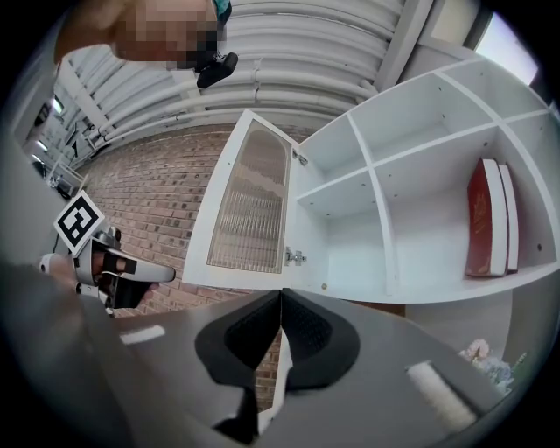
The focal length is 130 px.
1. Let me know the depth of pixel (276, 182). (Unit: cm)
I'd say 45.4 centimeters.
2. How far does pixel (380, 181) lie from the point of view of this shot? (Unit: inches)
I'd say 12.6 inches.
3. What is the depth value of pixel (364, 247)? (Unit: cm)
45.9 centimeters, roughly.
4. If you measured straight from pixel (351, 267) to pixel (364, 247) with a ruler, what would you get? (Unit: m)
Close to 0.095 meters.
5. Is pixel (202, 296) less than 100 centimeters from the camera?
Yes
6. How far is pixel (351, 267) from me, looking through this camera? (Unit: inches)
I'd say 18.7 inches.
